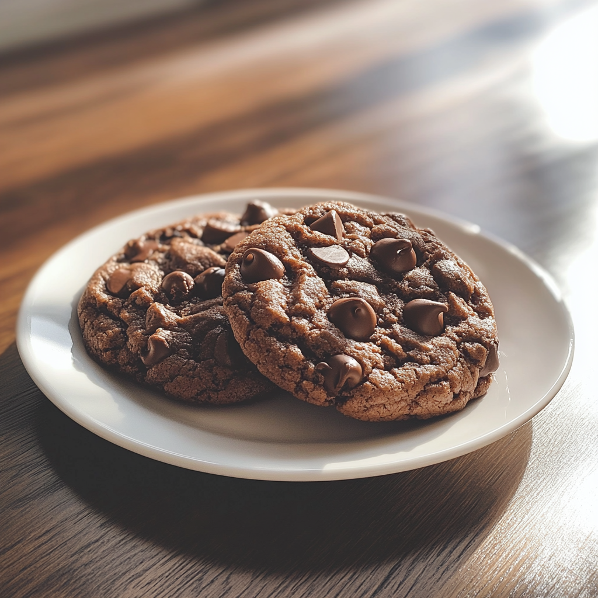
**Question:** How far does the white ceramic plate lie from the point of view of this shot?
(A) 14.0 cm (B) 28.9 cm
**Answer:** B

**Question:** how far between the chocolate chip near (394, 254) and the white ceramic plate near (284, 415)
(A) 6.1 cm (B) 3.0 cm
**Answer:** A

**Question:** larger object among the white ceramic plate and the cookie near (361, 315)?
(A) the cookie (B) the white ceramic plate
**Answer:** B

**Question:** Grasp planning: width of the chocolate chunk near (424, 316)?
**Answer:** 1.3 cm

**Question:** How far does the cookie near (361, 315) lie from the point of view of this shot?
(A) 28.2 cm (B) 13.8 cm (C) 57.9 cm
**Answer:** A

